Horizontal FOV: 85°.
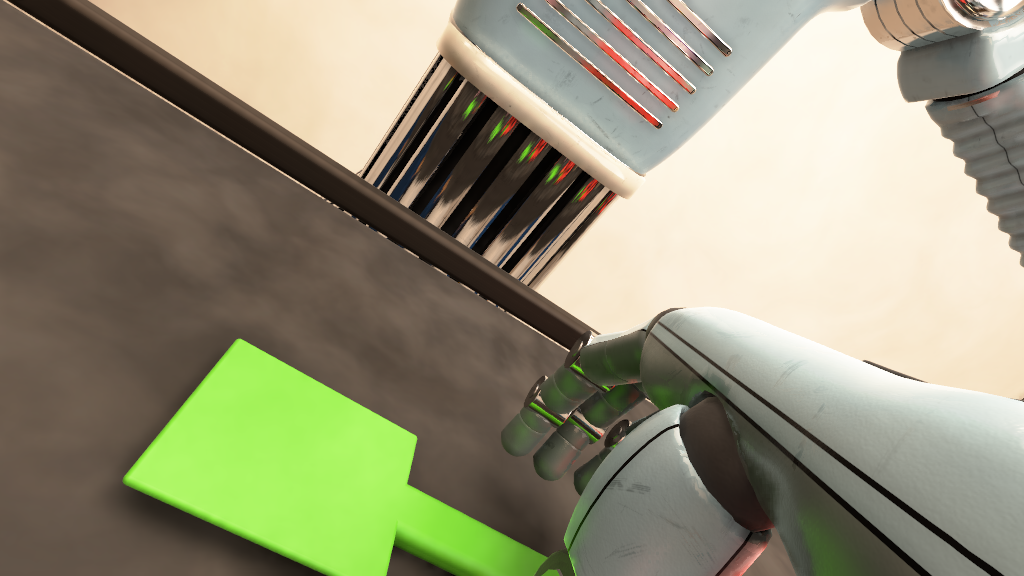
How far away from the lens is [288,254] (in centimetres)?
27.8

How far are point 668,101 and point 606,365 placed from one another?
33.2cm

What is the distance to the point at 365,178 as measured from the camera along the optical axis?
500 mm

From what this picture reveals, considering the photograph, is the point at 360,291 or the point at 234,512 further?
the point at 360,291

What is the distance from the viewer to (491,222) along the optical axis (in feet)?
1.61

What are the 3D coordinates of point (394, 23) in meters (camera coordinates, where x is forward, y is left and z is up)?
(1.365, 0.286, 0.644)

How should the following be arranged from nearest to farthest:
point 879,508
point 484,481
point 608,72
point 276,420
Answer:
point 879,508
point 276,420
point 484,481
point 608,72

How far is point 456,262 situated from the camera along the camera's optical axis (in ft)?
1.23

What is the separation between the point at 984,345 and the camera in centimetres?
192.1

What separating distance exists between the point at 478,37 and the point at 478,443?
1.051ft

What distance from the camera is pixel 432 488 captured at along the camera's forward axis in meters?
0.22

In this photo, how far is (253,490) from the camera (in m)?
0.16

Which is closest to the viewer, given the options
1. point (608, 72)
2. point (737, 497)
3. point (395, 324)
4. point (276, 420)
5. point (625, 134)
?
point (737, 497)

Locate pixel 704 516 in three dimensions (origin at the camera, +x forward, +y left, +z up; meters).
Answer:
(0.095, -0.033, -0.039)

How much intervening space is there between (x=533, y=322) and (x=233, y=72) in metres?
1.36

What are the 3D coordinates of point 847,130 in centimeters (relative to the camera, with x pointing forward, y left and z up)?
(153.6, -91.9, 43.1)

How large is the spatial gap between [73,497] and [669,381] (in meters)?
0.15

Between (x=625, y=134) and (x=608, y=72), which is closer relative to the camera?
(x=608, y=72)

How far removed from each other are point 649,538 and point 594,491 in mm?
14

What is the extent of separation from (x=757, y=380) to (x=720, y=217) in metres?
1.67

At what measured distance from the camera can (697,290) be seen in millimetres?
1770

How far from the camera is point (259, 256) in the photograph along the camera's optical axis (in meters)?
0.26

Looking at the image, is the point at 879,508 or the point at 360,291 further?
the point at 360,291
